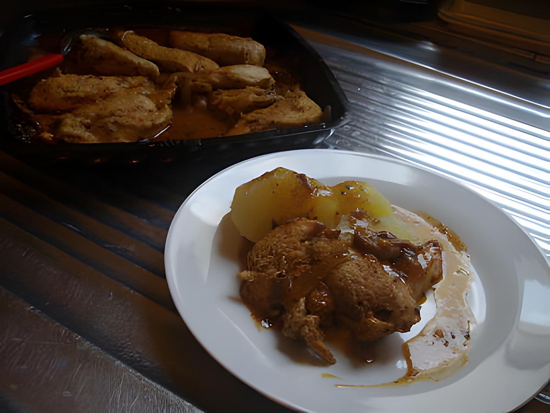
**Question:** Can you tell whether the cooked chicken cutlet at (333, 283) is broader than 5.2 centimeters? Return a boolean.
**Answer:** true

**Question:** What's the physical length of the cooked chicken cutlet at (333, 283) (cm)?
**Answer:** 12.0 centimeters

